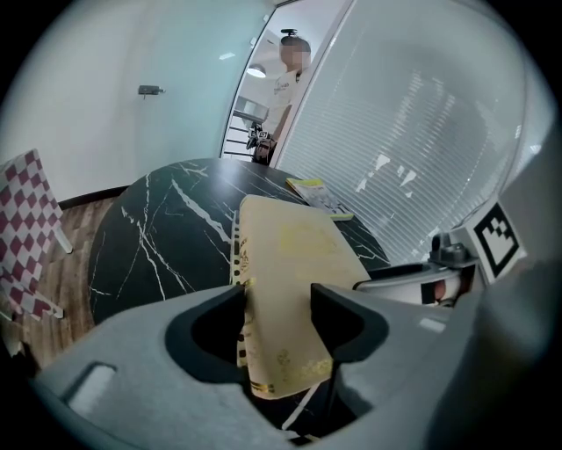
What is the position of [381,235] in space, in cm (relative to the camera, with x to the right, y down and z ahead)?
(48.1, 5.9, 54.6)

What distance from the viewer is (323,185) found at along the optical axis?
61.5 centimetres

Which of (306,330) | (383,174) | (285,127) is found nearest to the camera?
(306,330)

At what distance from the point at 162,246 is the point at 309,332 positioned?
0.717ft

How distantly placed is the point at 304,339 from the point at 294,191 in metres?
0.480

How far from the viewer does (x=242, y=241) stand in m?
0.123

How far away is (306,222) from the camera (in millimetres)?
156

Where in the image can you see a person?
(285, 83)

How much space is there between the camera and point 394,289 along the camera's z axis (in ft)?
0.294

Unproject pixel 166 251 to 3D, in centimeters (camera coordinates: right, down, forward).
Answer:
(-16.7, 4.2, 15.5)

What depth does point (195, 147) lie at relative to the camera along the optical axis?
44.68 inches

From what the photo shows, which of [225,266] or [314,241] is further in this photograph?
[225,266]

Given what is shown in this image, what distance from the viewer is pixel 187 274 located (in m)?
0.147

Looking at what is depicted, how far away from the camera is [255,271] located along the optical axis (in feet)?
0.344

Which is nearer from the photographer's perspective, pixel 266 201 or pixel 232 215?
pixel 266 201

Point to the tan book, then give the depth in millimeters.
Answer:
(285, 264), 116 millimeters

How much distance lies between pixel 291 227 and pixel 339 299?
0.090 metres

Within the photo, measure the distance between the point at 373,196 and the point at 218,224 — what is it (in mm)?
642

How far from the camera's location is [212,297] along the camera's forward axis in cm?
6.4
